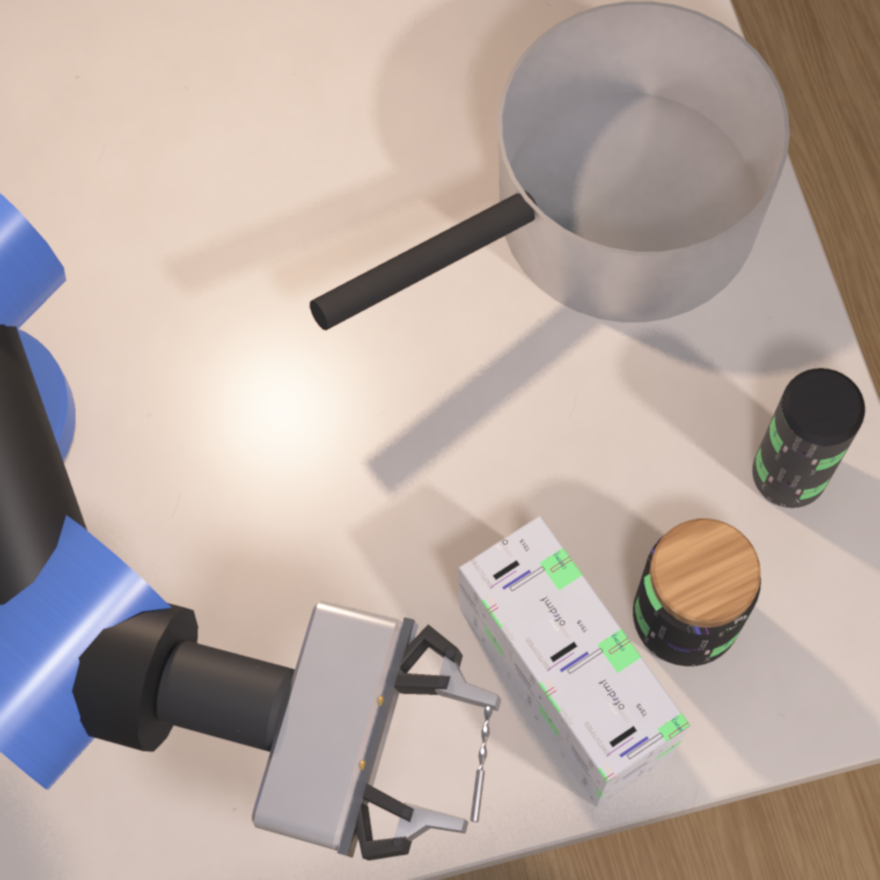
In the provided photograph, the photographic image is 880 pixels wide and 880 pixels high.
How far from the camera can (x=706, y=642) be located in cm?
113.3

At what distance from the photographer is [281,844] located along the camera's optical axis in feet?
3.818

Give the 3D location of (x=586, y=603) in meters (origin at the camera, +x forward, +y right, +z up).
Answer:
(1.117, 0.092, -0.103)

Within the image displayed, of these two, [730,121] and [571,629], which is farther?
[730,121]

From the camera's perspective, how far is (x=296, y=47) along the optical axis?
1.377m

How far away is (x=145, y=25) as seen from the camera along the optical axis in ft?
4.545

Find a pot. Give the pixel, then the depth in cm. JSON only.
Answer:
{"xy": [618, 168], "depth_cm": 133.0}

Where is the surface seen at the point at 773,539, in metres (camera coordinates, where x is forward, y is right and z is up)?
(1.231, 0.231, -0.069)

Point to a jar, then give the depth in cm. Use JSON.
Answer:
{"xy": [696, 591], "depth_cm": 110.2}

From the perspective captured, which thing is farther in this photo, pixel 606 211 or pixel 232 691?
pixel 606 211

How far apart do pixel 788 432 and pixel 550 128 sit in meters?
0.344

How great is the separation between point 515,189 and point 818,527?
1.034ft

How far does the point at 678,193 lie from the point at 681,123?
0.059m

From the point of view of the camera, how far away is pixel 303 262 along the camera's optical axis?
1.311 m

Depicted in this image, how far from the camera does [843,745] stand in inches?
46.47

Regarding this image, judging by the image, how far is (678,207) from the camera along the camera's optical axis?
131.8 cm

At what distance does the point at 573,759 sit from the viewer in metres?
1.145

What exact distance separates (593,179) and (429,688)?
1.774 ft

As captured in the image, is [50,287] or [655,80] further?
[655,80]
